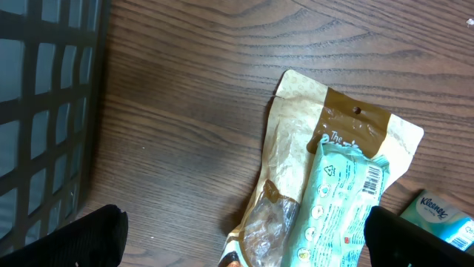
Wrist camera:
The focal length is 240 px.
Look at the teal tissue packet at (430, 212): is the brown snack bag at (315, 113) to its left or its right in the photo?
left

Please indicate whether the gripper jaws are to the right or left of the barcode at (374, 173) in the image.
left

